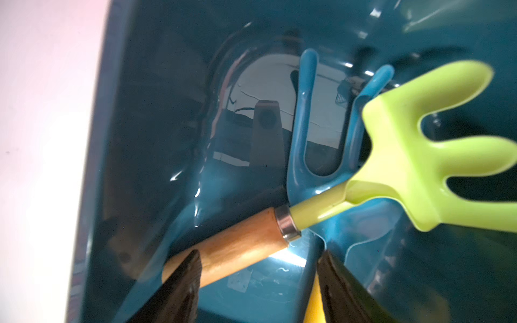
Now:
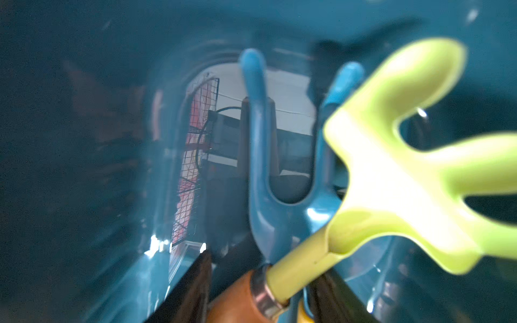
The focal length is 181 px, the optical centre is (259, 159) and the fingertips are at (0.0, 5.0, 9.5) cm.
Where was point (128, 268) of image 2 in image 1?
[184, 207]
